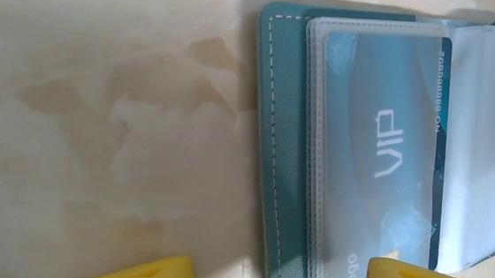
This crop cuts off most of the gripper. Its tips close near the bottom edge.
The distance separating the blue card marked VIP at 389,152 from the fingertips is 4.9cm.
